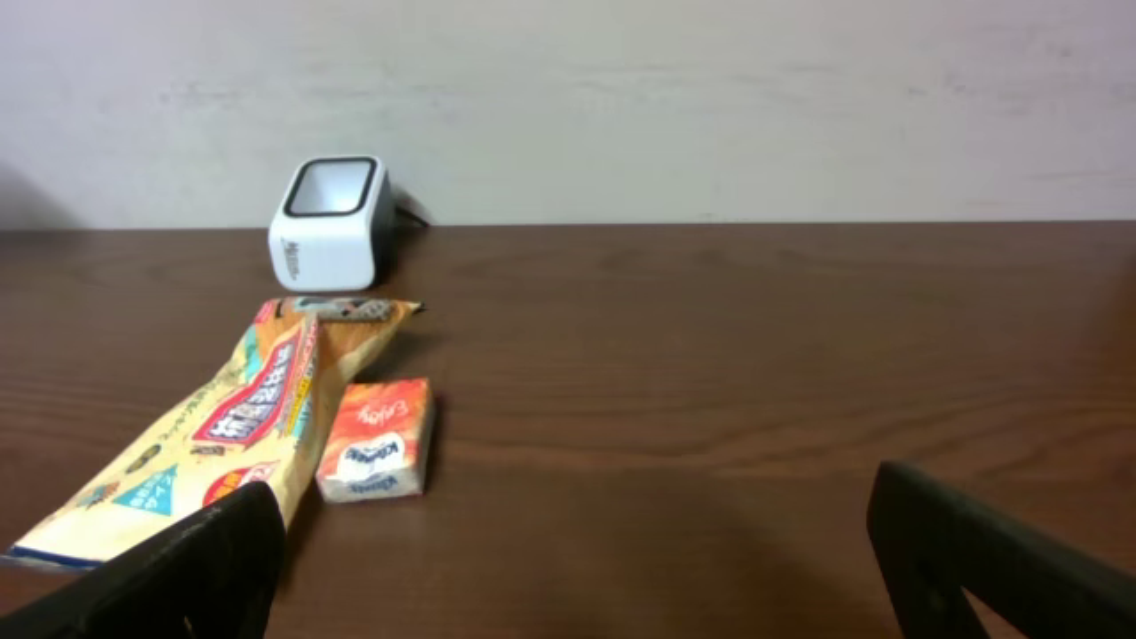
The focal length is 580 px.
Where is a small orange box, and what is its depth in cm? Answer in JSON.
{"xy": [373, 467], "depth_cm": 28.8}
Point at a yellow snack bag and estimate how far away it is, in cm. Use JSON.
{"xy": [242, 433], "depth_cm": 30.1}
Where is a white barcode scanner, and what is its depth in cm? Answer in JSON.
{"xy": [329, 231], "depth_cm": 47.4}
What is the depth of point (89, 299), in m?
0.507
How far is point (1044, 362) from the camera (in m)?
0.380
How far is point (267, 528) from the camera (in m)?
0.089
